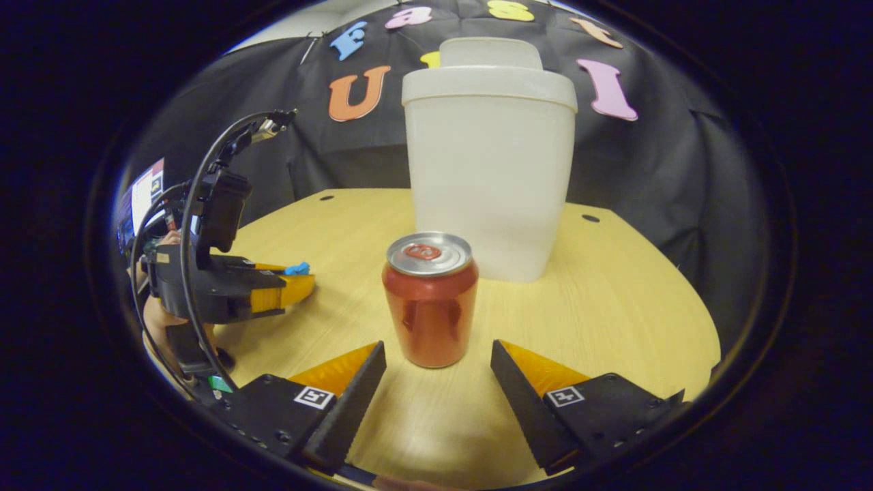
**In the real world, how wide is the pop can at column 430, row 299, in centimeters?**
About 5.7 cm.

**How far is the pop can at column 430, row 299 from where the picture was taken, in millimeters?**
About 122 mm.

